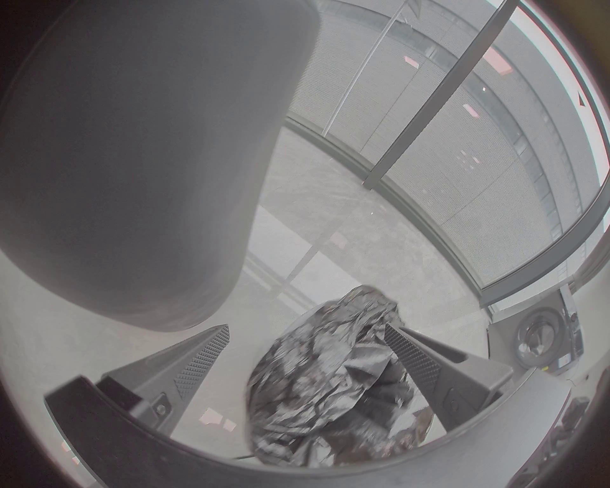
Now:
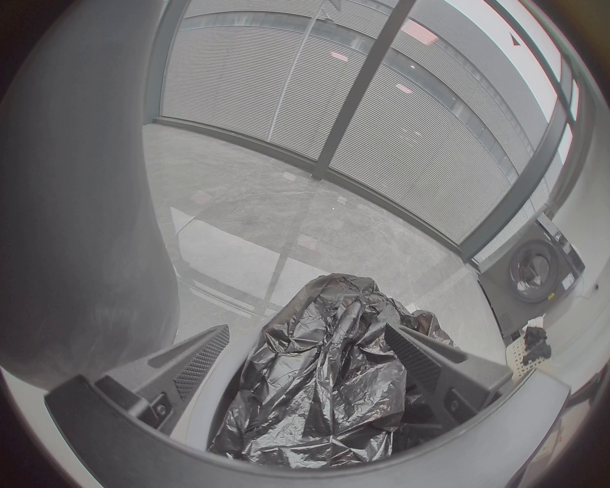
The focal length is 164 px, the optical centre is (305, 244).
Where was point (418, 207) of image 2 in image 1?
[454, 240]
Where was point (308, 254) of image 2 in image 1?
[344, 257]
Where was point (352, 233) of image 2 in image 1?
[385, 248]
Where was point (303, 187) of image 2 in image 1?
[353, 194]
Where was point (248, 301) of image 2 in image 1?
[290, 282]
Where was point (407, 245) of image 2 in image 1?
[432, 273]
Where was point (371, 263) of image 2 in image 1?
[394, 280]
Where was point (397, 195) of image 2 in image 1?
[438, 223]
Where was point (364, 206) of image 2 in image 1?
[404, 225]
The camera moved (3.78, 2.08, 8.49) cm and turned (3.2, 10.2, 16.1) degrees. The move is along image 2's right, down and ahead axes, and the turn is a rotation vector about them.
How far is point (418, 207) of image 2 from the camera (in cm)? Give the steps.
Same point in image 1: (454, 240)
Lens distortion: too large to triangulate
Depth by eye: about 102.1 cm
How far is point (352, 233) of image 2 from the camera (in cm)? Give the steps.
Same point in image 1: (385, 248)
Lens distortion: small
Without the rotation = (385, 248) rotated by (-3.2, -10.2, -16.1) degrees = (351, 240)
Parallax in y = 240 - 233 = 7 px, too small to triangulate
Depth by eye: about 64.9 cm
